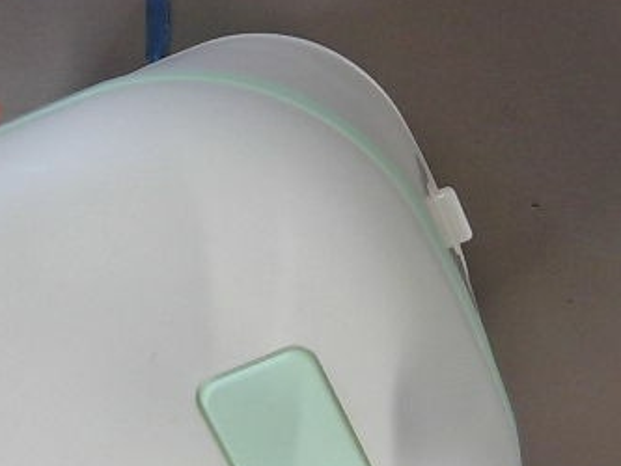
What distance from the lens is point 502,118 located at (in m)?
0.332

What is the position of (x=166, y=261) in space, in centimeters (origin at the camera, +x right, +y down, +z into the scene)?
(-2.8, 0.6, 16.7)

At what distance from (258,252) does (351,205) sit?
0.070ft

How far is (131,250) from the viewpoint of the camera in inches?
6.59

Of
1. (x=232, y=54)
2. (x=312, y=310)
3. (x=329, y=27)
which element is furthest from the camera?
(x=329, y=27)

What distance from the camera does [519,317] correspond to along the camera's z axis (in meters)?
0.359

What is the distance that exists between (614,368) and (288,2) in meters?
0.201

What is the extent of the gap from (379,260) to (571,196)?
0.190 metres

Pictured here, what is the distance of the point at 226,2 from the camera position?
0.328 m

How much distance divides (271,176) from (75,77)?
0.663 feet

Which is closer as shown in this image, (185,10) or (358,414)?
(358,414)

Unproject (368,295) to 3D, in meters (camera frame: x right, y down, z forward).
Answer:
(0.011, 0.012, 0.171)

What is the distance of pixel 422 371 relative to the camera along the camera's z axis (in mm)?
176

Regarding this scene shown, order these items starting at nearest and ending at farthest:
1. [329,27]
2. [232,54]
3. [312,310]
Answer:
[312,310] < [232,54] < [329,27]

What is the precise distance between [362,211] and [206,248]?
32 mm

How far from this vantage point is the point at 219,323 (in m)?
0.168

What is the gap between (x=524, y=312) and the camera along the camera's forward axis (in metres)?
0.358

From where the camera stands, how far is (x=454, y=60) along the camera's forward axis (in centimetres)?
32.7

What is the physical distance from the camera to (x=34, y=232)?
0.169m

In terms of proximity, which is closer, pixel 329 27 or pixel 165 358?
pixel 165 358

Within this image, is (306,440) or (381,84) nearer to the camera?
(306,440)

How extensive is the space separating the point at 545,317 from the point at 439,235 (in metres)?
0.176

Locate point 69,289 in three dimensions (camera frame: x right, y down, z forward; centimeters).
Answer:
(-4.7, 1.1, 16.9)
